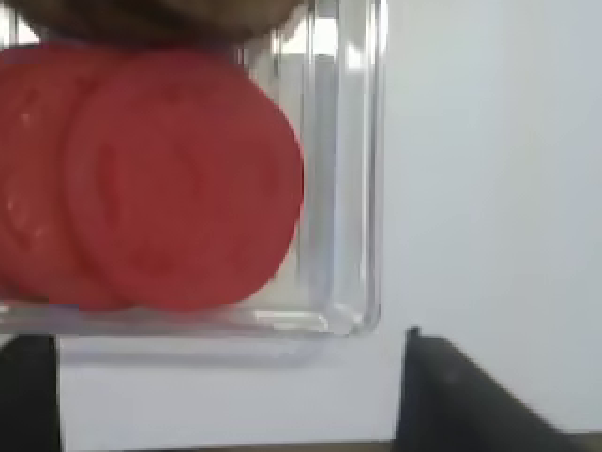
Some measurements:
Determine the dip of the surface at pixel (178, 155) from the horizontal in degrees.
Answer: 29
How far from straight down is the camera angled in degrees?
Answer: 6
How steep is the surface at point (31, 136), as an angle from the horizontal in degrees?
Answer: 26
